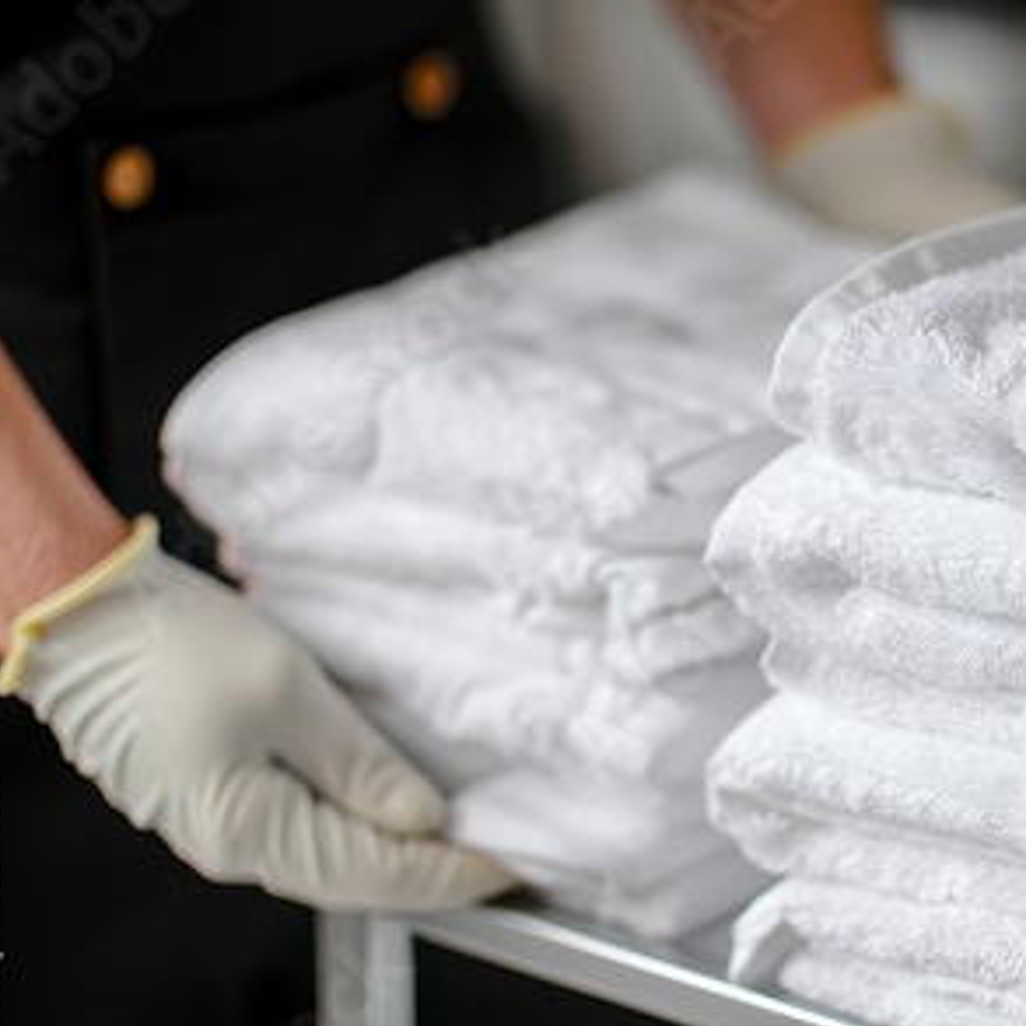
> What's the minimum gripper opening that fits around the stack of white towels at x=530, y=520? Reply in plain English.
0.25 meters or so.
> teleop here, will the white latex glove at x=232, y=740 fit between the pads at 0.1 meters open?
yes
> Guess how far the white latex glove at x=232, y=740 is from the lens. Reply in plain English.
Somewhere near 1.54 meters.
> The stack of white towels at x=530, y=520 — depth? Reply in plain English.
Around 1.56 meters.
